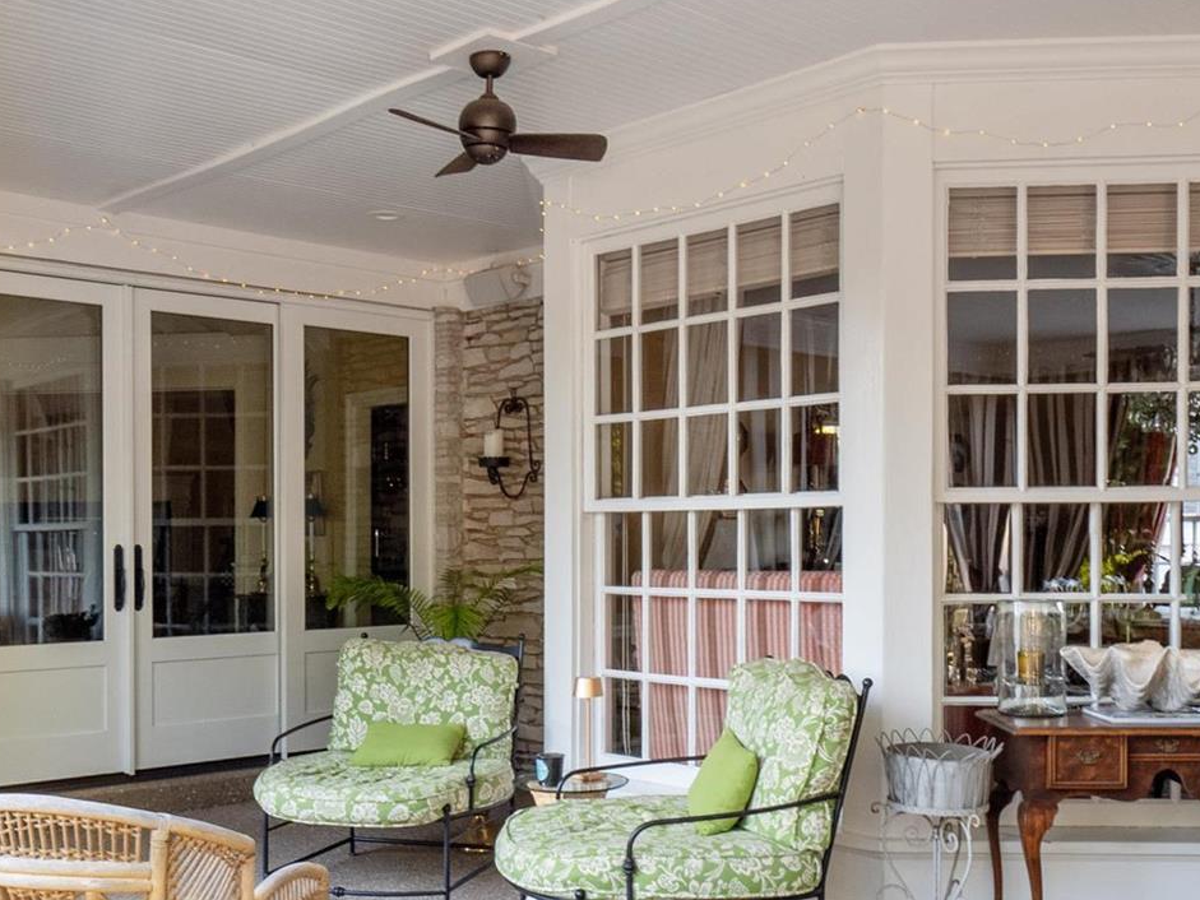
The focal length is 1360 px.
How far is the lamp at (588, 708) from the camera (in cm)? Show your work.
Endpoints: (589, 675), (589, 768)
True span ≈ 33.1 cm
Span in pixels = 768 − 675 = 93 px
Distance from the camera = focal length × true span ÷ span in pixels = 1360 × 33.1 ÷ 93 = 484.0 cm
